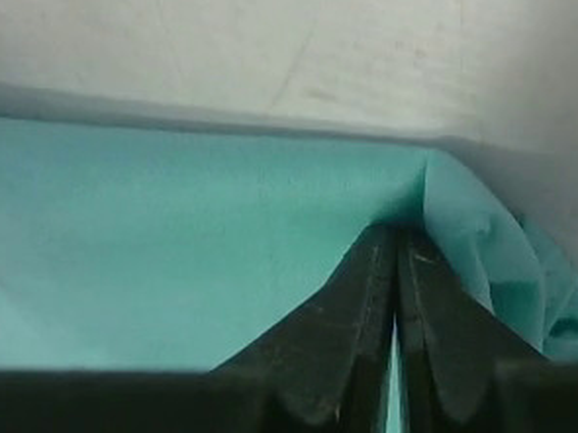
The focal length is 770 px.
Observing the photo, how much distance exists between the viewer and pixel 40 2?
0.172m

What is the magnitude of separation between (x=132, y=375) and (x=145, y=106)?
5.70 inches

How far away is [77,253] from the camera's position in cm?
21.7

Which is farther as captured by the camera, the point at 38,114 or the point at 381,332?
the point at 38,114

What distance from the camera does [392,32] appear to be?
0.401 ft

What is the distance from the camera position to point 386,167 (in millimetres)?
137

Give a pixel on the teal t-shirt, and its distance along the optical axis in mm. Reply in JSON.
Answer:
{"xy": [140, 240], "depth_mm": 197}

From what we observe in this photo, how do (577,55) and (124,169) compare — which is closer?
(577,55)

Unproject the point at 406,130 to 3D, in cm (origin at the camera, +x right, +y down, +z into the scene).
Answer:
(2.1, -1.5, 13.5)

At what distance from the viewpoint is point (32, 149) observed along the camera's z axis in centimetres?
20.2

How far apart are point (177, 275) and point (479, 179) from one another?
0.092m

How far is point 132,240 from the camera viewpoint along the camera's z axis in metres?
0.199

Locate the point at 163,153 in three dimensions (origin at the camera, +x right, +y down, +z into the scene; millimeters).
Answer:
(-27, -14, 173)

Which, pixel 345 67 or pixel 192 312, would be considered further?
pixel 192 312

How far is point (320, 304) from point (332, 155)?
0.160 ft

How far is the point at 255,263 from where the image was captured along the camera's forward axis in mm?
180

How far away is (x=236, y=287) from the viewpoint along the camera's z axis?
191 mm
